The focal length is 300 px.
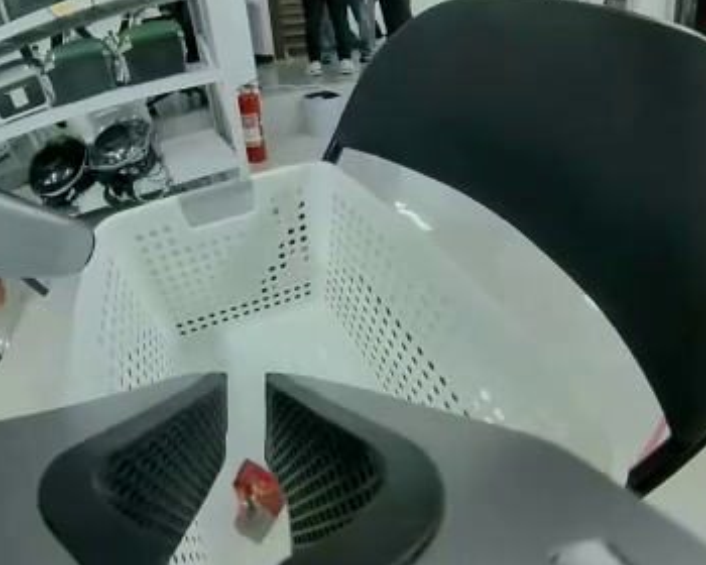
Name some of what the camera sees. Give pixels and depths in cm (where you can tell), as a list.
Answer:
- red packet (257,495)
- basket (408,285): 26.4 cm

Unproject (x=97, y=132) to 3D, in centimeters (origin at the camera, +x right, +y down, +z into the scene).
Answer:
(-124.0, -73.6, 104.1)

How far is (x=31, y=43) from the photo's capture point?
63.5 cm

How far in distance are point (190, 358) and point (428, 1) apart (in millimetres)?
5489

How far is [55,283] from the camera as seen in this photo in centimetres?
87.1

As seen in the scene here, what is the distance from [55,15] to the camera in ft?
1.510

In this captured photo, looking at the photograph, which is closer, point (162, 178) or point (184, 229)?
point (184, 229)

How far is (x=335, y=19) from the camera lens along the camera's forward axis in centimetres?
188.6

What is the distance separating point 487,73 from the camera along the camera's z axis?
0.232 metres

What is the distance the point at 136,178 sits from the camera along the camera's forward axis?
1077 mm

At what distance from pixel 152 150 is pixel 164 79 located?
0.388m

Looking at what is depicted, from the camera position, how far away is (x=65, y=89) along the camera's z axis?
0.692 metres

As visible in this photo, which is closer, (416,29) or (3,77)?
(416,29)

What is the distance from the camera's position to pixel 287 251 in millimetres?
365

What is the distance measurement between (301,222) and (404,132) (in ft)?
0.497

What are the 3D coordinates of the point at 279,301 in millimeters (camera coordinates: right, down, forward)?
(-98, 28, 413)

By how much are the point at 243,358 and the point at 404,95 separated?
359 millimetres

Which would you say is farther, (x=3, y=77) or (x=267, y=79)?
(x=267, y=79)
